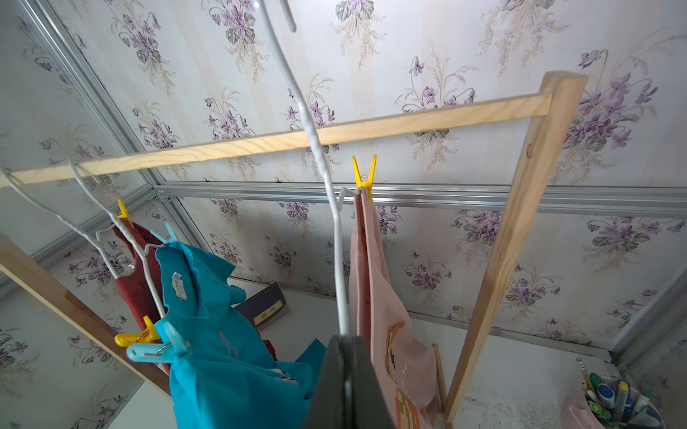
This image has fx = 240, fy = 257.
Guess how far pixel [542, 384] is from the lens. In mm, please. Approximately 520 mm.
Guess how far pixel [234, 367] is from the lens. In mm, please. Approximately 234 mm.
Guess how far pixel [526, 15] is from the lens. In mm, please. Approximately 319 mm.
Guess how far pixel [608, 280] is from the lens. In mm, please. Approximately 482 mm.
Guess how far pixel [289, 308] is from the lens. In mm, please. Approximately 772 mm.
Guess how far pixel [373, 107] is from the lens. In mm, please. Approximately 443 mm.
